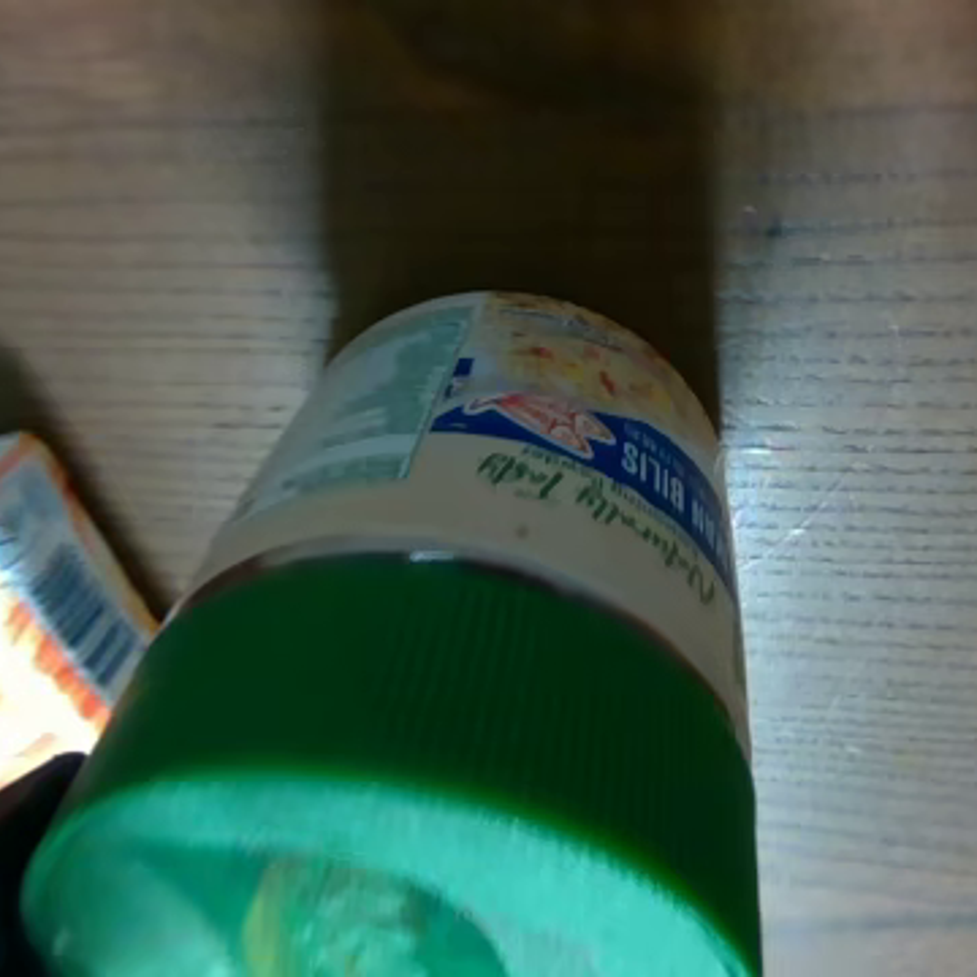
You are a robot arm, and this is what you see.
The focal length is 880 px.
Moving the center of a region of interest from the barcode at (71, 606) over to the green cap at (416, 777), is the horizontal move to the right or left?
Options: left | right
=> right
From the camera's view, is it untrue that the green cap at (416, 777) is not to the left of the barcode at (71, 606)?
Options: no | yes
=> no
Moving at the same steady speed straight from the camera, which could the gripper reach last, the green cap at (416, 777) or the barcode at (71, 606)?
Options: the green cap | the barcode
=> the barcode
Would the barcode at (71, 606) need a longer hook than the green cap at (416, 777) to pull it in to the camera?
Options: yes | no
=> yes
